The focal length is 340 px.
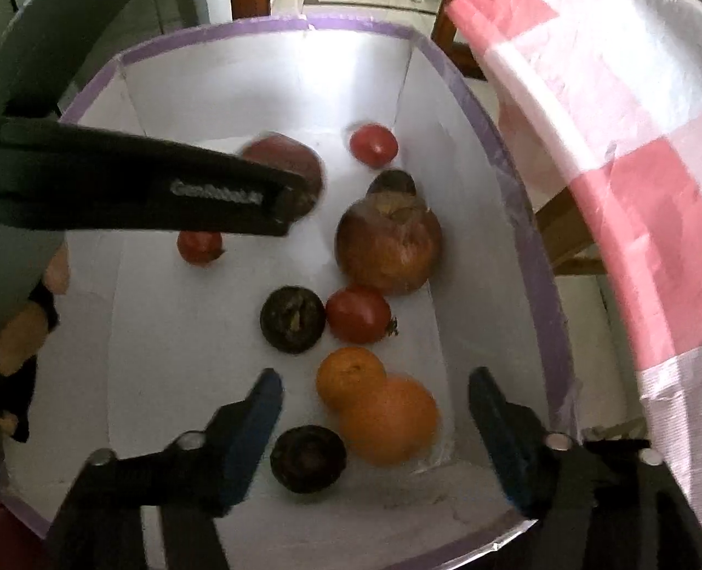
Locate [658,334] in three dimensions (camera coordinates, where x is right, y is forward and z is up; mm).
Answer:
(78, 59, -12)

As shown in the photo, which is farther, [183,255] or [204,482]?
[183,255]

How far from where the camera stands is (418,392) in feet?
0.56

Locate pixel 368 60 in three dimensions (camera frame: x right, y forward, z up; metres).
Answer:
(0.011, 0.226, 0.180)

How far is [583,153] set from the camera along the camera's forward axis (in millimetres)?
72

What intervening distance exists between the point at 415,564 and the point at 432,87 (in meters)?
0.26

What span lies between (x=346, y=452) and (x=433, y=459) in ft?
0.18

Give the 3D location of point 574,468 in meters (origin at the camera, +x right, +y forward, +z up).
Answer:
(0.053, 0.059, -0.044)

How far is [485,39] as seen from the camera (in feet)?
0.29

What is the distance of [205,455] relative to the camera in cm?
7.3

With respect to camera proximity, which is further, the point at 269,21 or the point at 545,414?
the point at 269,21

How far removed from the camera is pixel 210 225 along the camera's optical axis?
8.3 centimetres

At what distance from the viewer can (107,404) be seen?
0.18m

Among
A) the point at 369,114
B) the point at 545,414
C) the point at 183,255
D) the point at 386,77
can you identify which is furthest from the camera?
the point at 369,114

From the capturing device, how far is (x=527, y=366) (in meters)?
0.12

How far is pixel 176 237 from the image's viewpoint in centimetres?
23.5

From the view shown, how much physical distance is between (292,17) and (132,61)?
0.13 metres

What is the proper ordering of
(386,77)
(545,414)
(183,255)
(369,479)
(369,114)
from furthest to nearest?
(369,114) > (386,77) > (183,255) > (369,479) > (545,414)

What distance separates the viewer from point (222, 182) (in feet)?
0.27

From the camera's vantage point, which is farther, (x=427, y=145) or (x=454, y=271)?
(x=427, y=145)

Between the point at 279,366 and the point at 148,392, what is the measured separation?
0.10m

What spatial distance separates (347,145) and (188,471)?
0.911 ft

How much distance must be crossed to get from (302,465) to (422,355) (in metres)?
0.10
